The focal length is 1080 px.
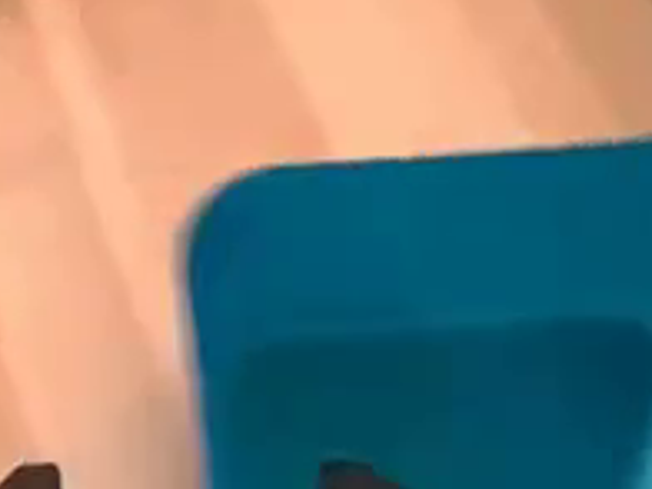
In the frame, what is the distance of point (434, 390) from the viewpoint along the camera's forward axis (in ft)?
0.841

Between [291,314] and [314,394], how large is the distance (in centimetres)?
2.0

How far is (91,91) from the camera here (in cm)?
27.8

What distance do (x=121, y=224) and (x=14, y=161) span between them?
32mm

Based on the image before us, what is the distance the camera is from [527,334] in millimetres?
266

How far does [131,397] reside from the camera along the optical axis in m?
0.245

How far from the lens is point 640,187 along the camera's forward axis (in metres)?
0.225

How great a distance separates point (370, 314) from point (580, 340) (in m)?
0.049

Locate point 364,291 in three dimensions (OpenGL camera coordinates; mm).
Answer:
(7, -10, -246)

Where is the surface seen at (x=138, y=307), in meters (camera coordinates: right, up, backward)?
(-0.045, -0.015, -0.255)

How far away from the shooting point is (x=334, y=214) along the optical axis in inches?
8.47

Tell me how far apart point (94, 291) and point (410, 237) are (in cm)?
7.7

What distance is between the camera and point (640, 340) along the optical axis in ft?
0.883

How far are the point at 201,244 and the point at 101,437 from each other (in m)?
0.065

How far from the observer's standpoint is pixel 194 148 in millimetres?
275

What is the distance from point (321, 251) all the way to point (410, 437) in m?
0.052

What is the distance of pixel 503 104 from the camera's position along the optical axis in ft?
0.964

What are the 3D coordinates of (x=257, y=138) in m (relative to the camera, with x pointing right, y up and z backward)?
(-0.018, 0.027, -0.279)

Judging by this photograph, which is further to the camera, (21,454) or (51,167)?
(51,167)
